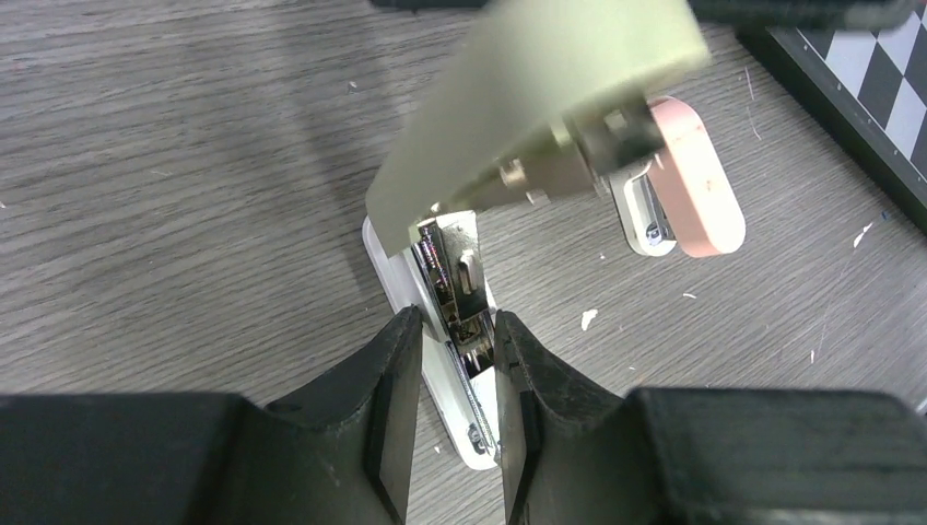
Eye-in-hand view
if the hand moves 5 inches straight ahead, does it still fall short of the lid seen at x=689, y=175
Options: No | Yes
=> No
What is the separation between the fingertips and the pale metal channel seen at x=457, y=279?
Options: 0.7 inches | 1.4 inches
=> 0.7 inches
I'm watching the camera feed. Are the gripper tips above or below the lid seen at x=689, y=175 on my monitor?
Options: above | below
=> below
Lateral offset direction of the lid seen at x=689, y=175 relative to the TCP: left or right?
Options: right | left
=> right
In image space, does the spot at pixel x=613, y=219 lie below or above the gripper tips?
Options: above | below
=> above
